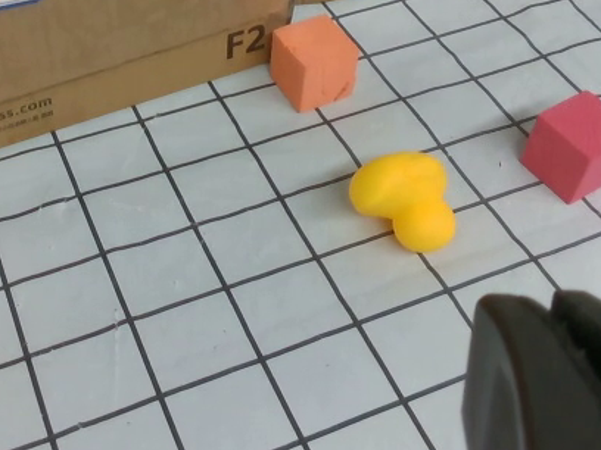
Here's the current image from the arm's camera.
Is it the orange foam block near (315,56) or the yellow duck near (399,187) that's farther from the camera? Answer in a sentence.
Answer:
Between the orange foam block near (315,56) and the yellow duck near (399,187), the greater distance from the camera belongs to the orange foam block.
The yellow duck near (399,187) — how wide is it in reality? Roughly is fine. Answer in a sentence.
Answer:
The physical width of the yellow duck near (399,187) comes out to 4 centimeters.
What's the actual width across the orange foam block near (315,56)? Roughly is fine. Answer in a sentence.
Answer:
Measured across, the orange foam block near (315,56) comes to 5 centimeters.
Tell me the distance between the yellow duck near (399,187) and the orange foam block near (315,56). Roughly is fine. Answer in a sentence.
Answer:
The vector from the yellow duck near (399,187) to the orange foam block near (315,56) has a length of 10 centimeters.
